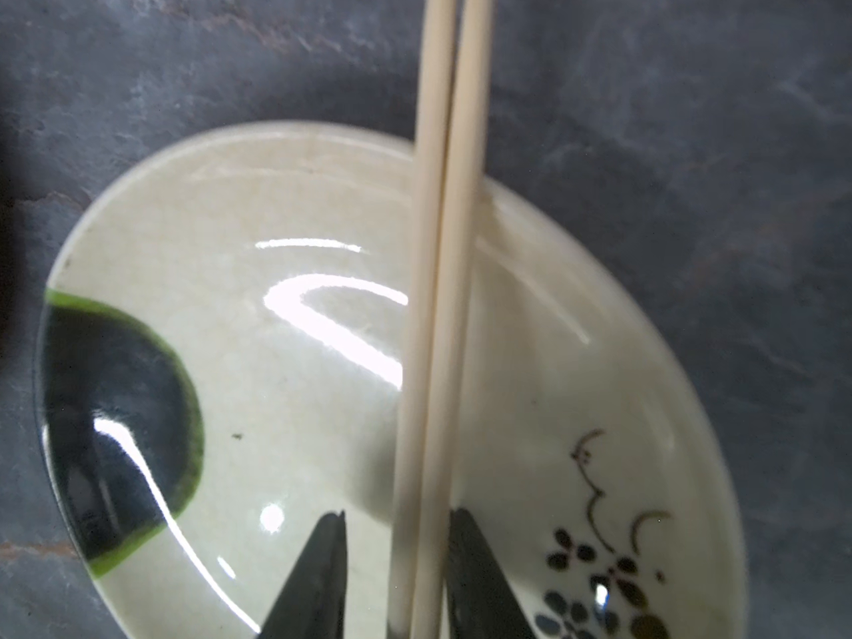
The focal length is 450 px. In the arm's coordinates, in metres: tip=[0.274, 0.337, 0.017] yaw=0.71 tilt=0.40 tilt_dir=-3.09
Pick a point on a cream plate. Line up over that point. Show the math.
Cream plate: at (196, 171)
Spot straight below the gripper: (397, 532)
Gap right in the image ≈ -0.036 m
Gap up in the image ≈ 0.070 m
Image right, in the arm's axes = (cos(yaw), sin(yaw)) = (cos(0.71), sin(0.71)) = (0.758, 0.652)
Image up, in the arm's axes = (-sin(yaw), cos(yaw)) = (-0.652, 0.758)
Move = gap right × image right + gap up × image up = -0.036 × (0.758, 0.652) + 0.070 × (-0.652, 0.758) = (-0.073, 0.030) m
Goal = tip + move = (0.274, 0.337) + (-0.073, 0.030) = (0.201, 0.367) m
Length of the move = √((-0.073)² + 0.030²) = 0.079 m
Lined up already (within 0.02 m)? 0.079 ≥ 0.02, so no
